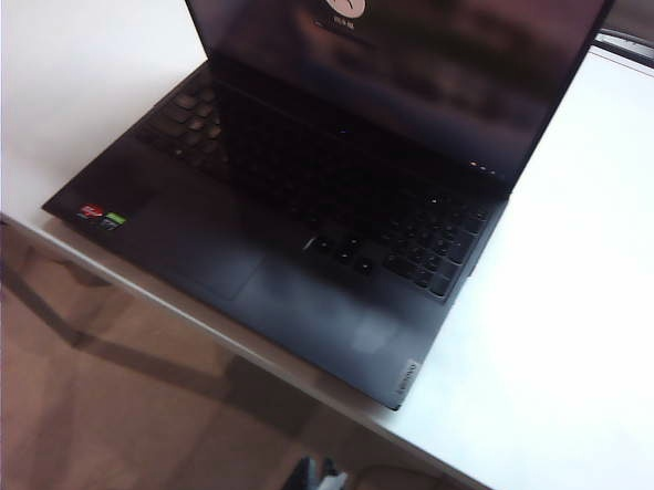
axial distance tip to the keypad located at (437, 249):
331 mm
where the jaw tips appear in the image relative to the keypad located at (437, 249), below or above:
below
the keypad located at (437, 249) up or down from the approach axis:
down
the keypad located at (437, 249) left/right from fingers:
71 mm right
